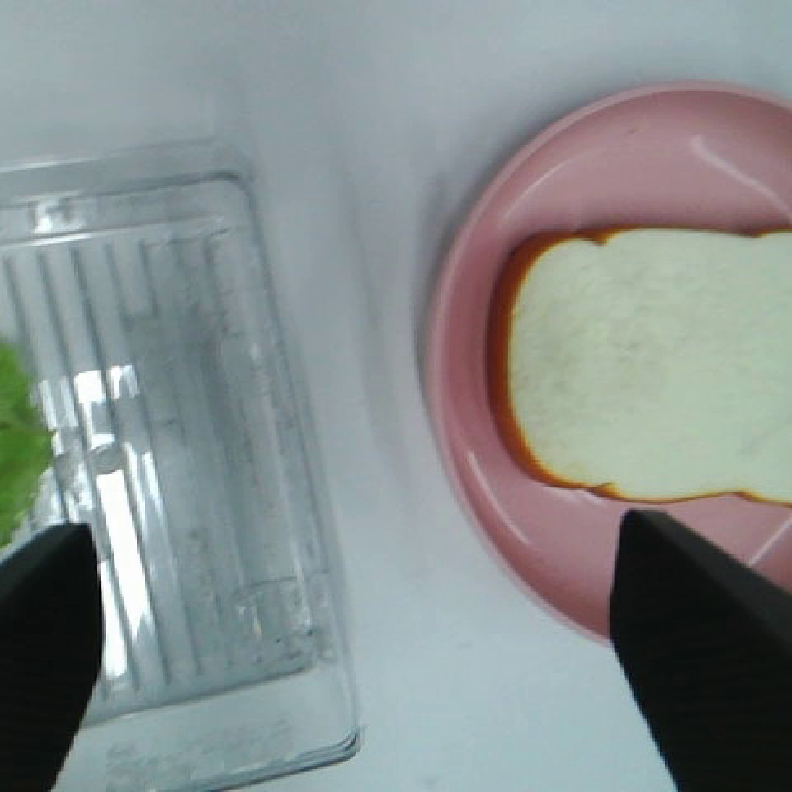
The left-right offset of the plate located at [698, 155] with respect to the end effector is 13.4 cm to the right.
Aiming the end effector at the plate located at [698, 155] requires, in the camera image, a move up.
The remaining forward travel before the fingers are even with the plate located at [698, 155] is 21.6 cm.
